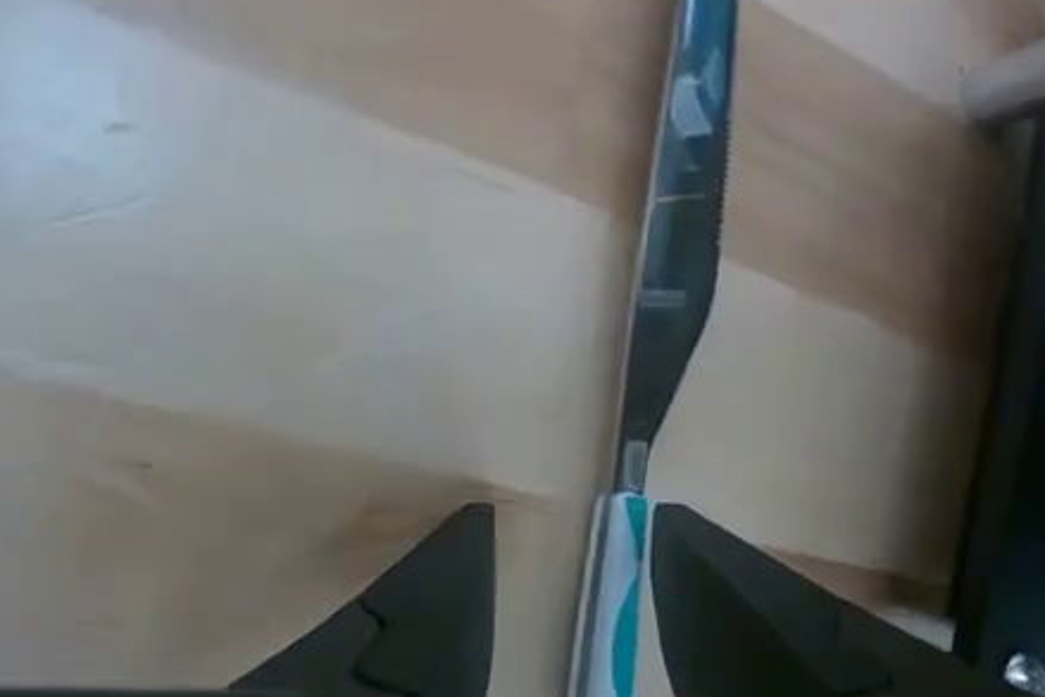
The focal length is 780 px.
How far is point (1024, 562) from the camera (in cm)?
11.7
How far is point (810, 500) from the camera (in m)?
0.130
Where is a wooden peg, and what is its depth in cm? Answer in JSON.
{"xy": [1008, 74], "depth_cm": 13.6}
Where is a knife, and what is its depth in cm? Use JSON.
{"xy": [667, 253], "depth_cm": 11.2}
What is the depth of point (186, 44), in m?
0.089
